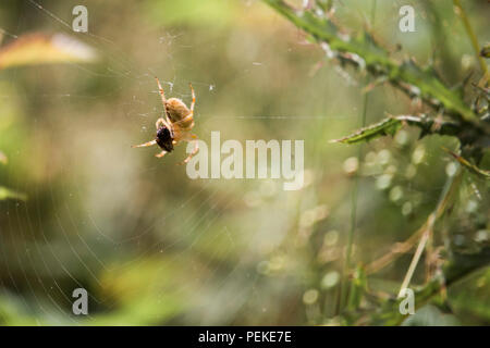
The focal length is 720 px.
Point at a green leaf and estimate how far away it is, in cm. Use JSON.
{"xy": [397, 124], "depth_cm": 18.2}
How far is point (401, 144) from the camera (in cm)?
22.3
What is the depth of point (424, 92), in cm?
18.8
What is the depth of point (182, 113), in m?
0.252
